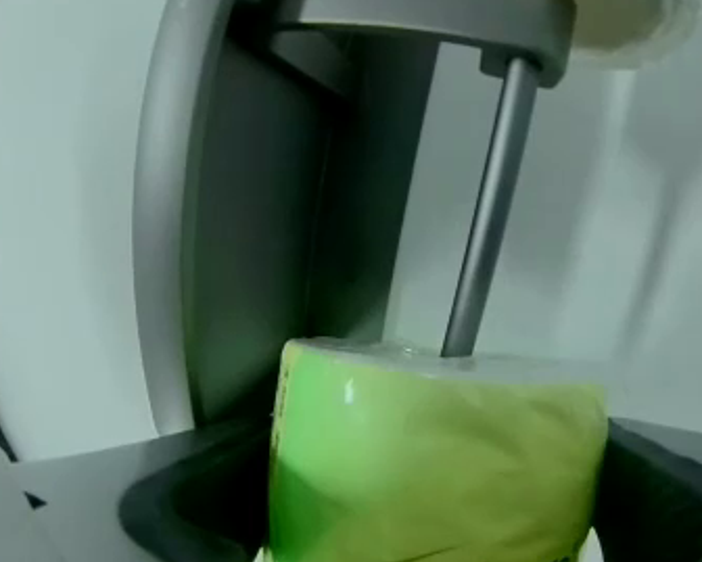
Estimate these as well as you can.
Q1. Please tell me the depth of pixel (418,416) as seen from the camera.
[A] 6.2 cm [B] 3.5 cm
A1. [A]

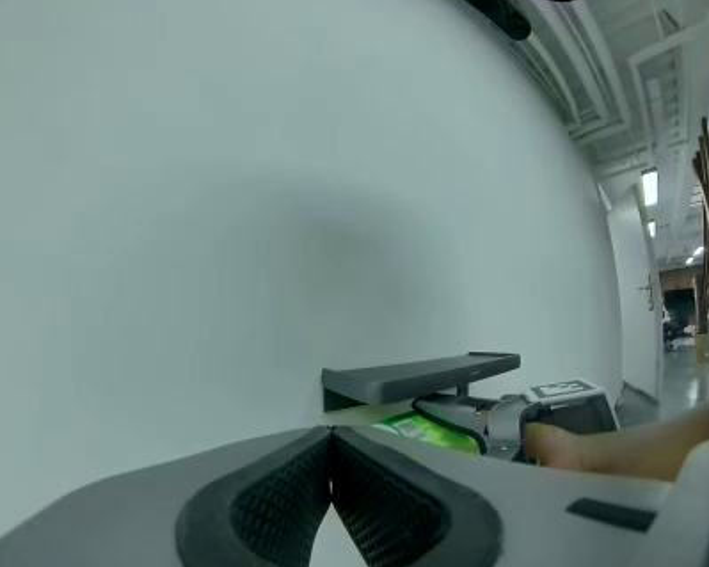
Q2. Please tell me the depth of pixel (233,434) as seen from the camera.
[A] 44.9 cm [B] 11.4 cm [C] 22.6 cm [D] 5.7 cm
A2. [C]

